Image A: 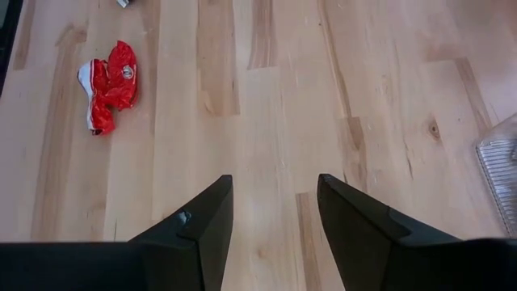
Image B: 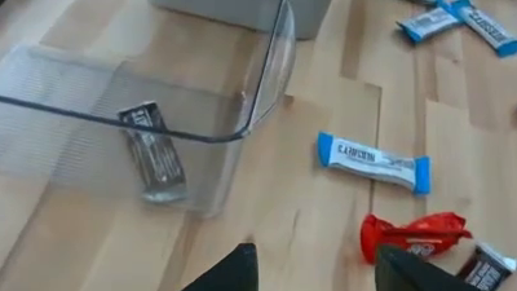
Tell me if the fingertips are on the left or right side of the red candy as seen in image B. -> left
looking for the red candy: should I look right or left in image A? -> left
